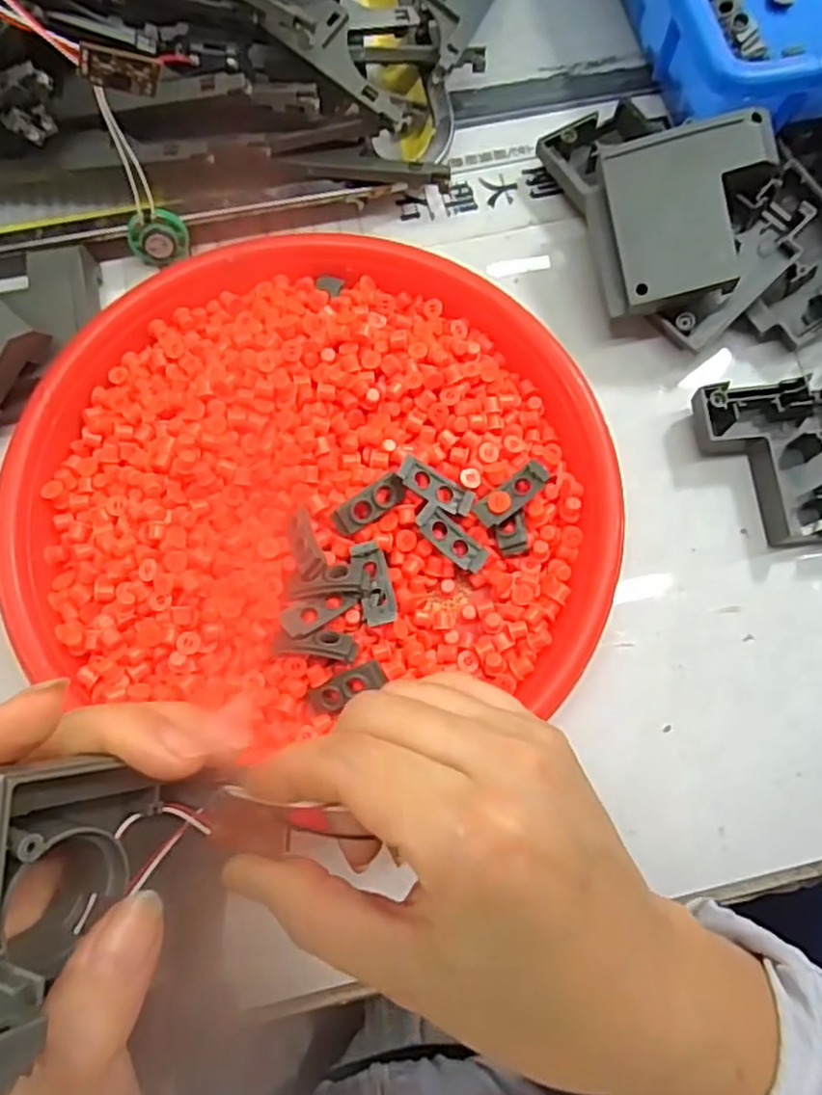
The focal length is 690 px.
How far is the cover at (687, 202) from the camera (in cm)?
31.7
